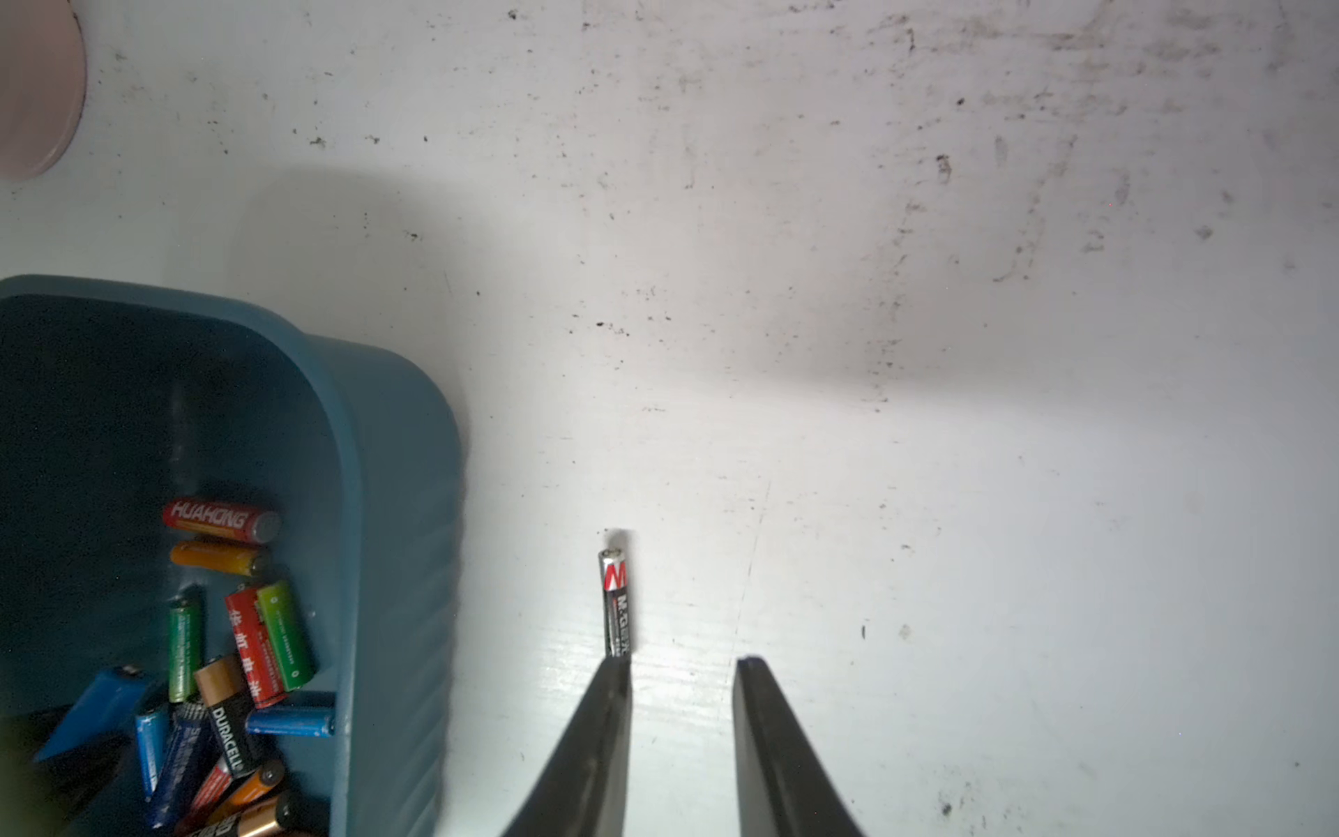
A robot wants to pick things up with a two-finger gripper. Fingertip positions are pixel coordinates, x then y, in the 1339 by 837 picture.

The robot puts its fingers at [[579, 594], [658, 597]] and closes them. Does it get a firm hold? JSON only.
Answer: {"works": true}

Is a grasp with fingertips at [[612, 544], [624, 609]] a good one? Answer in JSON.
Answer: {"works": false, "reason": "finger_hits_object"}

